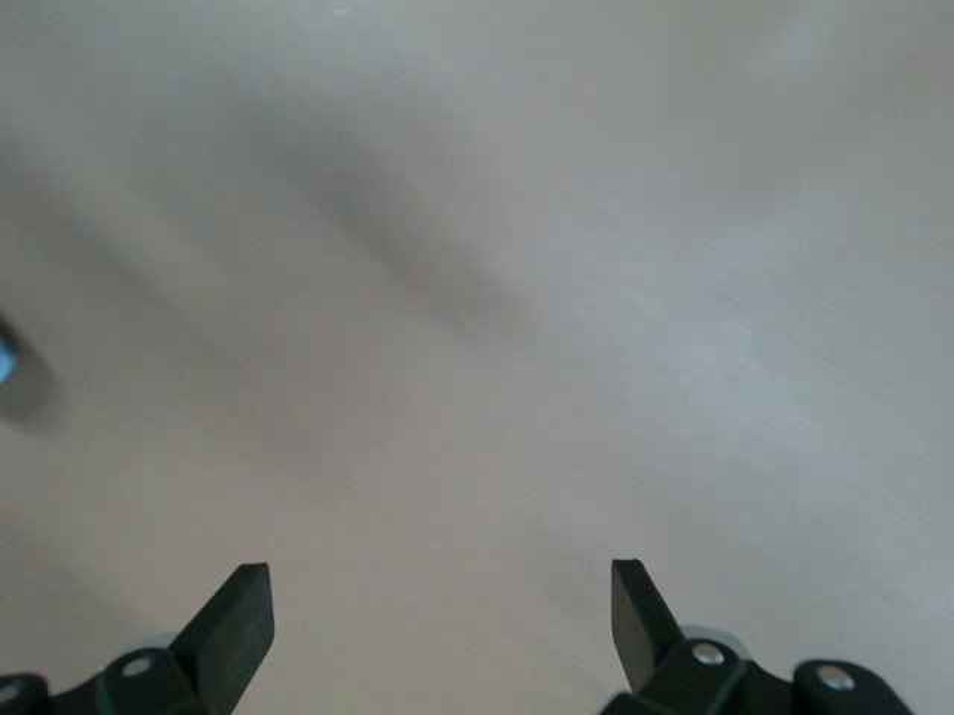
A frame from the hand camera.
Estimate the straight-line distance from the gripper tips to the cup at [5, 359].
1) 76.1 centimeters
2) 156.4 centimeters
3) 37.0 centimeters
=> 3
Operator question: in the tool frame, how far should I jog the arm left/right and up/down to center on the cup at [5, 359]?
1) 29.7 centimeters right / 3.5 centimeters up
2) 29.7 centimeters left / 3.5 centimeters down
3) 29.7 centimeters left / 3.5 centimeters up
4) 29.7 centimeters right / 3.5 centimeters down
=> 3
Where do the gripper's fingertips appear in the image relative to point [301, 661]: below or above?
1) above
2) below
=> 1
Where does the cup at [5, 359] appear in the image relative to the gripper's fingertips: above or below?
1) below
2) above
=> 2
